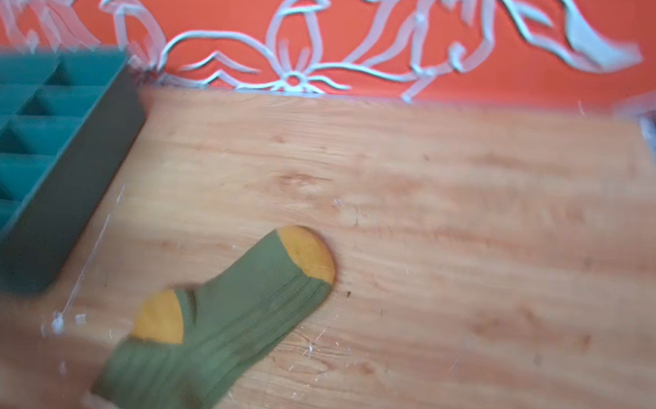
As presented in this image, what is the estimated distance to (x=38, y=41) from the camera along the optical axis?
0.56 metres

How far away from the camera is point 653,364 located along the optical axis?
0.987 feet

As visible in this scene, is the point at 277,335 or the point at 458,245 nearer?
the point at 277,335

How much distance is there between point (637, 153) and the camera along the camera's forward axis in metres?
0.45

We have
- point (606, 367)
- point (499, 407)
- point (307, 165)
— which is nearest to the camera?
point (499, 407)

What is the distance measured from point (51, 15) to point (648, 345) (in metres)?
0.79

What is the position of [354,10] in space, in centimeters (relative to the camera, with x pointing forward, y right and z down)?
(47.6, 2.7, -22.0)

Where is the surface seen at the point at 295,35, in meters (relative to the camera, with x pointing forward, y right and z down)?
(0.505, -0.048, -0.208)

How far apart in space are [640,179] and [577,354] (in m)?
0.21

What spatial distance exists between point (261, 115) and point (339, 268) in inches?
9.69

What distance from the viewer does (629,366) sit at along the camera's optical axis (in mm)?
299

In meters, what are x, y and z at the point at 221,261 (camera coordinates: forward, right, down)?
(0.348, -0.107, 0.054)

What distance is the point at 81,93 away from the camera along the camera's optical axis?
1.379 feet

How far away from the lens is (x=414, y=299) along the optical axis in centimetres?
32.8

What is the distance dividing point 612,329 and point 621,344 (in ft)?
0.04

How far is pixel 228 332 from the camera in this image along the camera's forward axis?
30.0 cm

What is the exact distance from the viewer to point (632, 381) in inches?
11.50

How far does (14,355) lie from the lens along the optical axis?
27.8 cm

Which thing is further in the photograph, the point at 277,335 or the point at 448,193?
the point at 448,193

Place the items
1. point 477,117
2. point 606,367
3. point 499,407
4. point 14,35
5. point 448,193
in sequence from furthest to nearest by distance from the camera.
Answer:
point 14,35 > point 477,117 > point 448,193 > point 606,367 > point 499,407

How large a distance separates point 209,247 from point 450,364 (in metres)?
0.23

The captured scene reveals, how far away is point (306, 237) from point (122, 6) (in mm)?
427

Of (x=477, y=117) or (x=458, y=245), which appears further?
(x=477, y=117)
